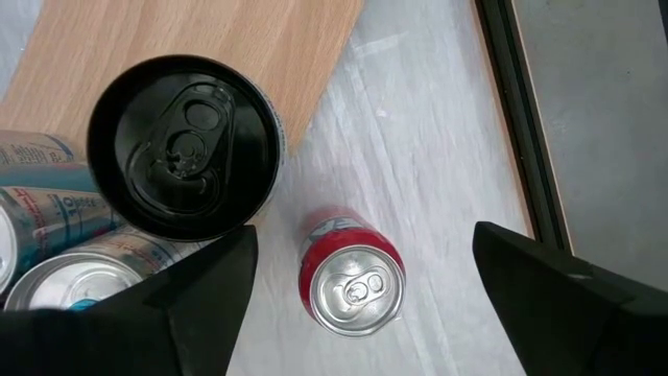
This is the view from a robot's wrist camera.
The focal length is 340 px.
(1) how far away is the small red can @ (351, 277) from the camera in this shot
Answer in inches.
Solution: About 7.5 inches.
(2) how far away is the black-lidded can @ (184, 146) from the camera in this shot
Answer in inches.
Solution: About 4.0 inches.
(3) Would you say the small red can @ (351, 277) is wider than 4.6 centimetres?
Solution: yes
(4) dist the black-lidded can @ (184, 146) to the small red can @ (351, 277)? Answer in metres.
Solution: I'd say 0.122 metres.
